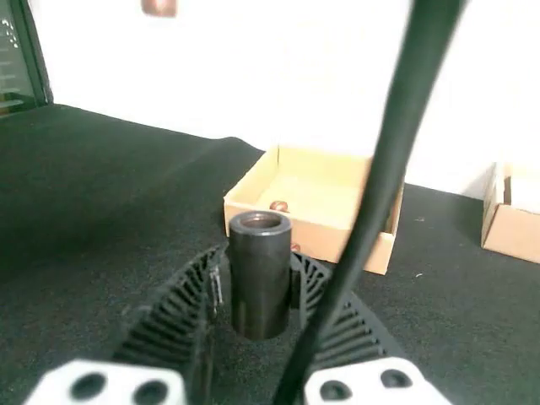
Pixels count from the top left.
<question>Which sits closer to the camera, point (479,126) or the black sleeve at (259,270), in this frame?</question>
<answer>the black sleeve at (259,270)</answer>
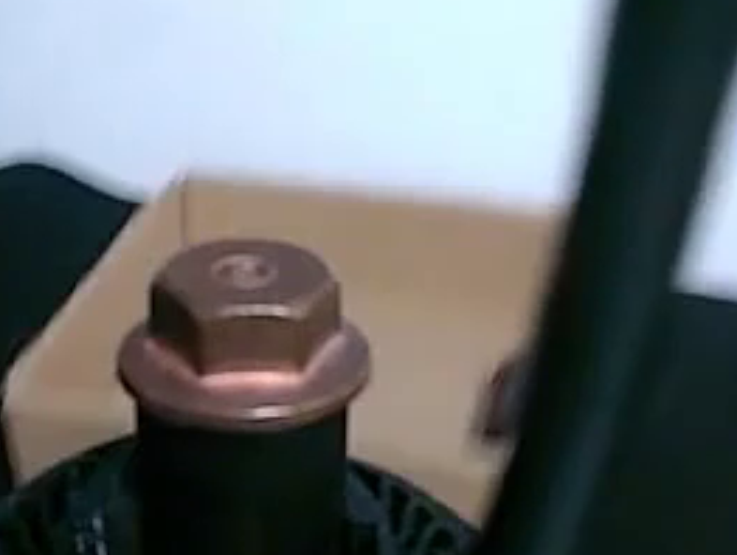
<question>Which sits closer to the camera, the black sleeve at (237,516) or point (215,150), in this frame?</question>
<answer>the black sleeve at (237,516)</answer>
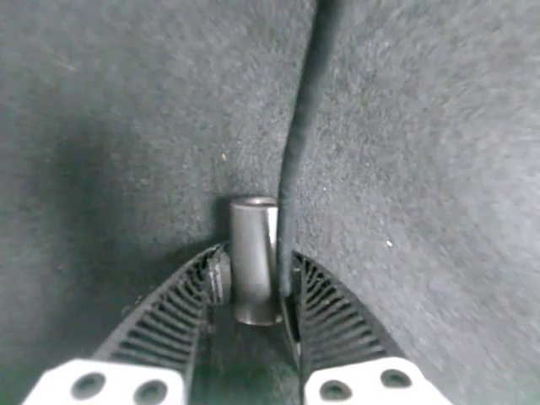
<question>Which sits closer to the camera, the upright grey sleeve at (252,245) or point (31,40), in this frame?</question>
<answer>the upright grey sleeve at (252,245)</answer>
